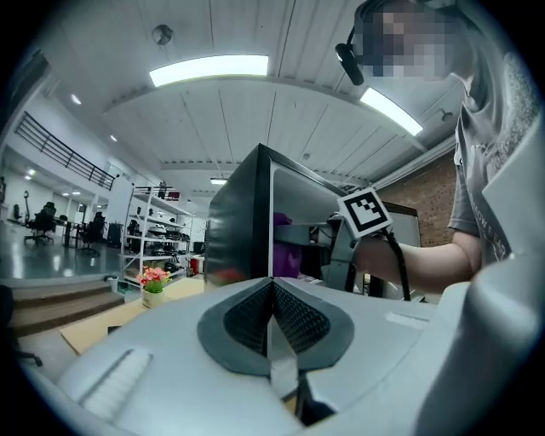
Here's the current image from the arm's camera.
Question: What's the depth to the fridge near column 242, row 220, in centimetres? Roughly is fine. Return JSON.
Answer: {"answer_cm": 17}

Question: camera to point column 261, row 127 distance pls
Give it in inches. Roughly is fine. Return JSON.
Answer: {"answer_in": 71}

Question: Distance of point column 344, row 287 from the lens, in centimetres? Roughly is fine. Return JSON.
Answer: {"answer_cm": 16}

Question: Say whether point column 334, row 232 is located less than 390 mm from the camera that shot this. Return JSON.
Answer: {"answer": true}

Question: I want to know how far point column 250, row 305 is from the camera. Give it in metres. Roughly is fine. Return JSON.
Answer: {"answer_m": 0.08}

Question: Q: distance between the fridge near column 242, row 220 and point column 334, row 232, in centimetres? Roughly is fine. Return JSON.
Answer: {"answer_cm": 13}

